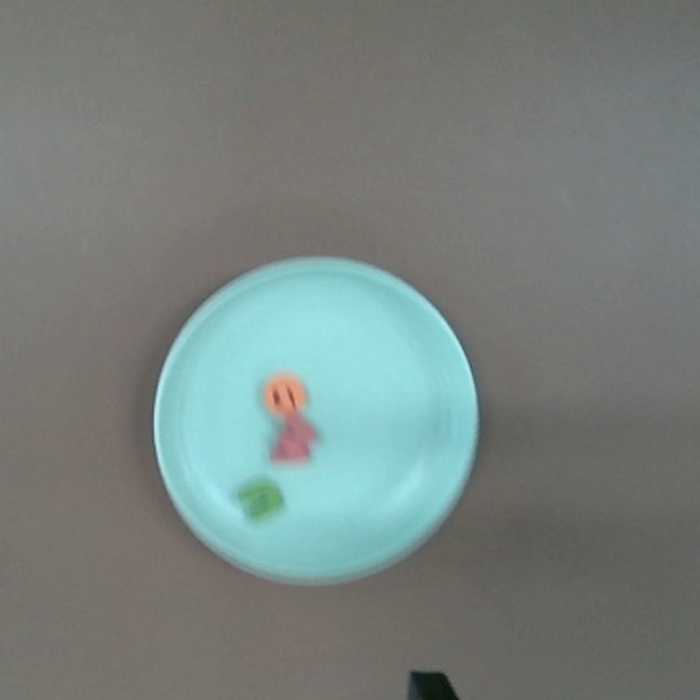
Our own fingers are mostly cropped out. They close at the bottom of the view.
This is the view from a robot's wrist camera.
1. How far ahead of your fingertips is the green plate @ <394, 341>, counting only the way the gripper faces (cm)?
Approximately 30 cm.
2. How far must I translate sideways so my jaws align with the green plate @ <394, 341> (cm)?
Roughly 11 cm to the right.
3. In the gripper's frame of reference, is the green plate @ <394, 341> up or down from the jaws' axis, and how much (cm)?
The gripper should go 7 cm up.
